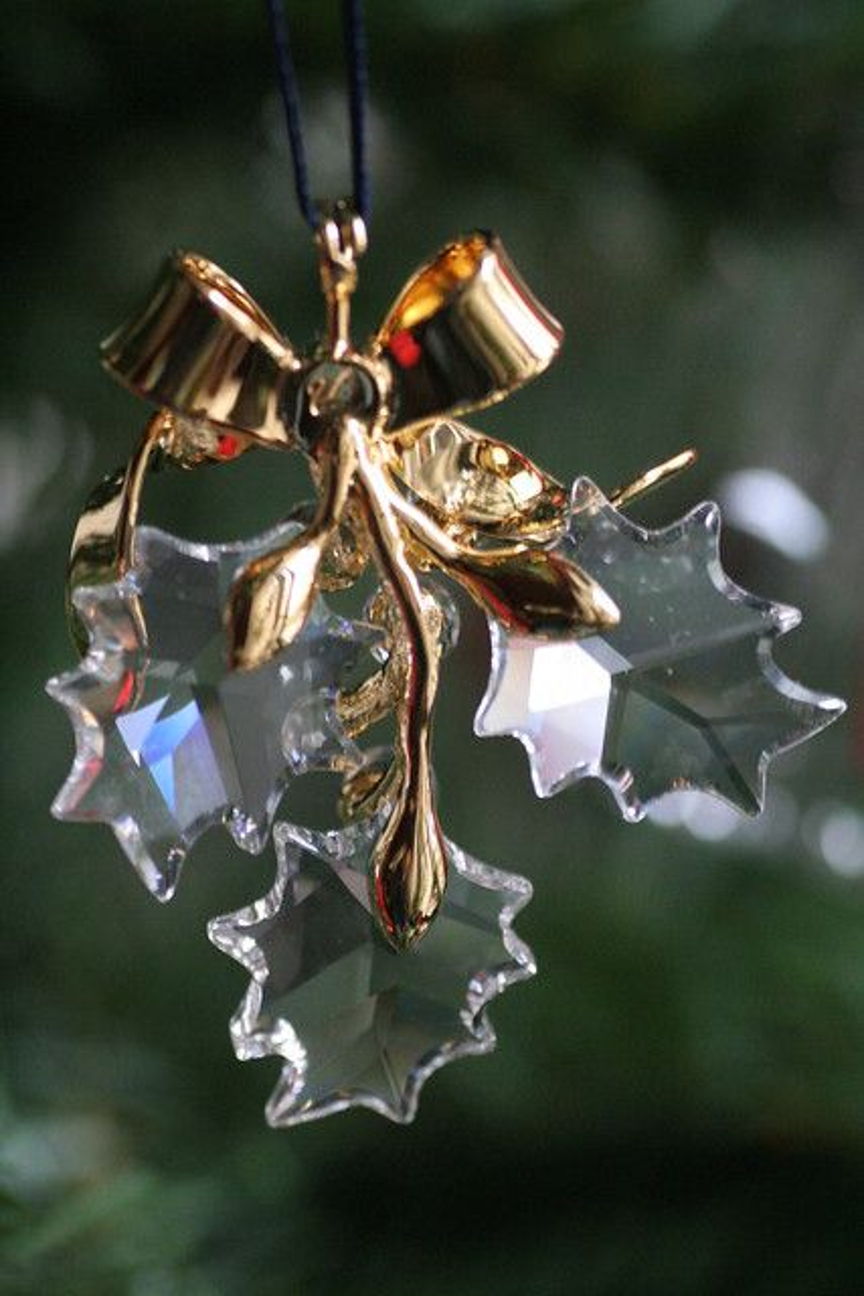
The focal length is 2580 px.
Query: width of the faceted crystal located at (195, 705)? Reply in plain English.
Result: I'd say 2.3 centimetres.
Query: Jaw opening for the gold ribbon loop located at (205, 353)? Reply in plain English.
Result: Looks like 1.0 centimetres.
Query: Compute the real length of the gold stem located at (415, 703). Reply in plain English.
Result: around 4.0 centimetres
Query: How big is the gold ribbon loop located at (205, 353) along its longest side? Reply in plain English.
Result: It measures roughly 1.5 centimetres.
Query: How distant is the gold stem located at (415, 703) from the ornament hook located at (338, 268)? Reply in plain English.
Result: They're about 3.4 centimetres apart.
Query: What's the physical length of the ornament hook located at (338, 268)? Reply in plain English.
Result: My estimate is 1.2 centimetres.
